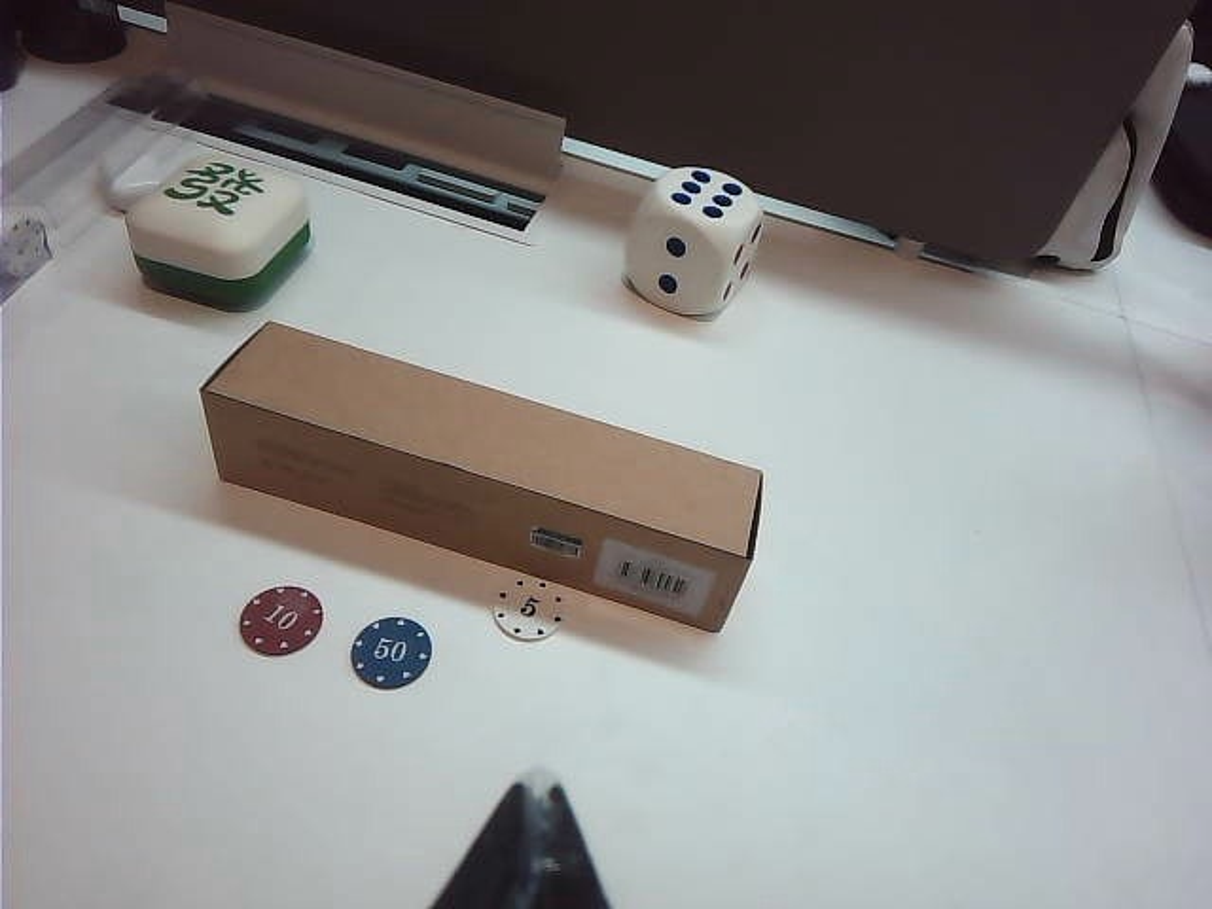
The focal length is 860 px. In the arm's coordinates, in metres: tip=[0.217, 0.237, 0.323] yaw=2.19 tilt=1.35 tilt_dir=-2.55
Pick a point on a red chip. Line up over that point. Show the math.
Red chip: pixel (281, 620)
Spot straight below the gripper: below the picture
Error right in the picture ≈ -0.125 m
Error up in the picture ≈ 0.204 m
Picture right, in the arm's axes = (cos(yaw), sin(yaw)) = (cos(2.19), sin(2.19)) = (-0.580, 0.814)
Picture up, in the arm's axes = (-sin(yaw), cos(yaw)) = (-0.814, -0.580)
Move = error right · picture right + error up · picture up = -0.125 · (-0.580, 0.814) + 0.204 · (-0.814, -0.580) = (-0.094, -0.220) m
Target = tip + move = (0.217, 0.237) + (-0.094, -0.220) = (0.123, 0.017) m
Distance to move = √((-0.094)² + (-0.220)²) = 0.239 m
Lined up before moving (within 0.02 m)? 0.239 ≥ 0.02, so no
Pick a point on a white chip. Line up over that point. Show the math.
White chip: pixel (529, 608)
Spot straight below the gripper: below the picture
Error right in the picture ≈ -0.002 m
Error up in the picture ≈ 0.228 m
Picture right, in the arm's axes = (cos(yaw), sin(yaw)) = (cos(2.19), sin(2.19)) = (-0.580, 0.814)
Picture up, in the arm's axes = (-sin(yaw), cos(yaw)) = (-0.814, -0.580)
Move = error right · picture right + error up · picture up = -0.002 · (-0.580, 0.814) + 0.228 · (-0.814, -0.580) = (-0.184, -0.134) m
Target = tip + move = (0.217, 0.237) + (-0.184, -0.134) = (0.033, 0.103) m
Distance to move = √((-0.184)² + (-0.134)²) = 0.228 m
Lined up before moving (within 0.02 m)? 0.228 ≥ 0.02, so no
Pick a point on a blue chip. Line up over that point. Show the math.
Blue chip: pixel (391, 652)
Spot straight below the gripper: below the picture
Error right in the picture ≈ -0.068 m
Error up in the picture ≈ 0.192 m
Picture right, in the arm's axes = (cos(yaw), sin(yaw)) = (cos(2.19), sin(2.19)) = (-0.580, 0.814)
Picture up, in the arm's axes = (-sin(yaw), cos(yaw)) = (-0.814, -0.580)
Move = error right · picture right + error up · picture up = -0.068 · (-0.580, 0.814) + 0.192 · (-0.814, -0.580) = (-0.117, -0.167) m
Target = tip + move = (0.217, 0.237) + (-0.117, -0.167) = (0.100, 0.070) m
Distance to move = √((-0.117)² + (-0.167)²) = 0.204 m
Lined up before moving (within 0.02 m)? 0.204 ≥ 0.02, so no
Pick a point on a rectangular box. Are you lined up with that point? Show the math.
Rectangular box: pixel (474, 470)
Spot straight below the gripper: below the picture
Error right in the picture ≈ -0.038 m
Error up in the picture ≈ 0.260 m
Picture right, in the arm's axes = (cos(yaw), sin(yaw)) = (cos(2.19), sin(2.19)) = (-0.580, 0.814)
Picture up, in the arm's axes = (-sin(yaw), cos(yaw)) = (-0.814, -0.580)
Move = error right · picture right + error up · picture up = -0.038 · (-0.580, 0.814) + 0.260 · (-0.814, -0.580) = (-0.190, -0.182) m
Target = tip + move = (0.217, 0.237) + (-0.190, -0.182) = (0.027, 0.055) m
Distance to move = √((-0.190)² + (-0.182)²) = 0.263 m
Lined up (within 0.02 m)? 0.263 ≥ 0.02, so no
